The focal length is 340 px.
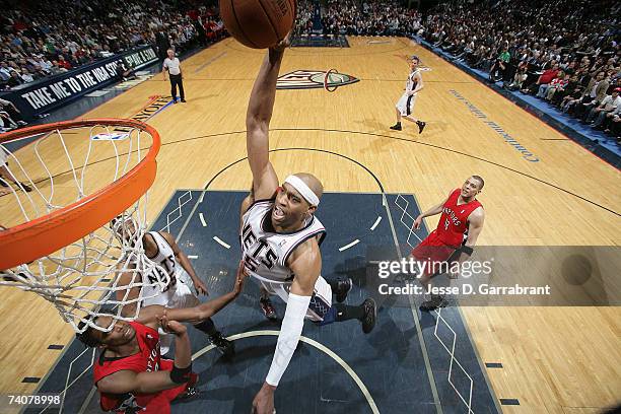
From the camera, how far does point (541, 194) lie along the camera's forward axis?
20.7 ft

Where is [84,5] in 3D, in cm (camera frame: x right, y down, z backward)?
(-1403, -1251, -2125)

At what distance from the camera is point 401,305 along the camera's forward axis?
4.05 meters

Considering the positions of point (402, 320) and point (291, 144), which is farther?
point (291, 144)

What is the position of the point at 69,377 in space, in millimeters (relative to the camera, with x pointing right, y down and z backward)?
(-2291, 1625, -3252)

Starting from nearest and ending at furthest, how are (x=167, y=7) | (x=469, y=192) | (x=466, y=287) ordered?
(x=469, y=192) < (x=466, y=287) < (x=167, y=7)

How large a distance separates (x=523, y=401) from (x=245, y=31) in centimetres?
400

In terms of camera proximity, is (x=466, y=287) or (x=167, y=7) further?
(x=167, y=7)

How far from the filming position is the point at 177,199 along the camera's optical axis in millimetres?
5922

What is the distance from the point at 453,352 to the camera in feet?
11.6

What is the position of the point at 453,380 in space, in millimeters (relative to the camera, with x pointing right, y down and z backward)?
(1372, 1666, -3293)

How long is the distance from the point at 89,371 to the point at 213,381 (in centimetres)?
122

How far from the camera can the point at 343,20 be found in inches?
1012

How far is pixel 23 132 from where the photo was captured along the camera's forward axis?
7.95ft

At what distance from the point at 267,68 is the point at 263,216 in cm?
106

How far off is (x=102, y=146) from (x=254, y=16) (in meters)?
7.02

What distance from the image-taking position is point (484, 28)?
20.2 metres

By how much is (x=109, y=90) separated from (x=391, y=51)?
1484cm

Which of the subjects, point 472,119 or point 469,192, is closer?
point 469,192

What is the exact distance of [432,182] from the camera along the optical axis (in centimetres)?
659

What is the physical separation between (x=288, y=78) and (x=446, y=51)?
1184 centimetres

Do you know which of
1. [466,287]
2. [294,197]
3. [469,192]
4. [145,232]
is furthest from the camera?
[466,287]

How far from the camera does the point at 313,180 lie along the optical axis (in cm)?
232
